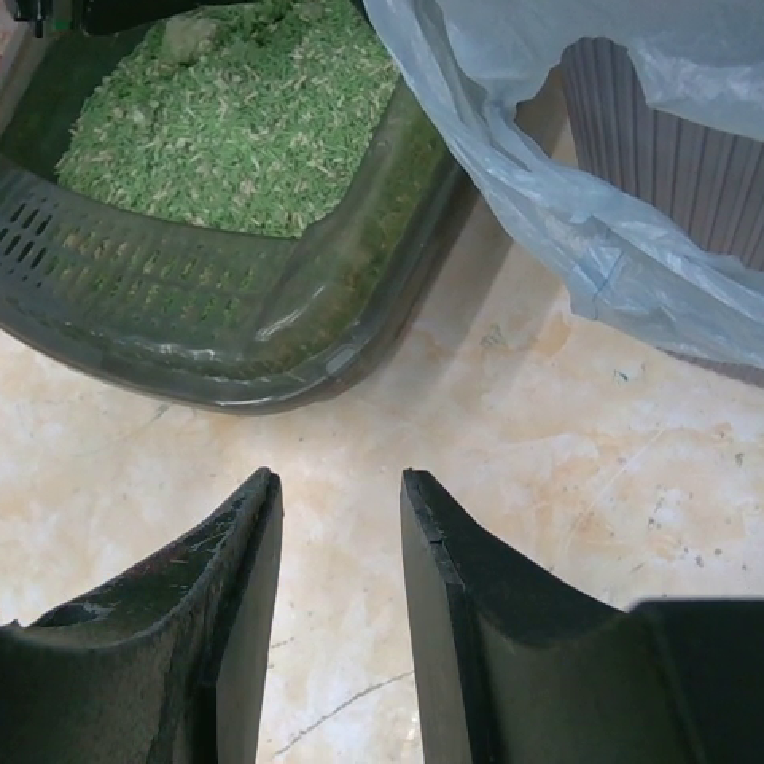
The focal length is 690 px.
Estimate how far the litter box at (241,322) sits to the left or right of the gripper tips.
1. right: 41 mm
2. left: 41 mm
2

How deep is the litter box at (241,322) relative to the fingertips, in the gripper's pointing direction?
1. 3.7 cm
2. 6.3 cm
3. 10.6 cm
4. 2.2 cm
3

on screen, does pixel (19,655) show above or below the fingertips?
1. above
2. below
2

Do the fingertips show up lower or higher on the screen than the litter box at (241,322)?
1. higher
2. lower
2

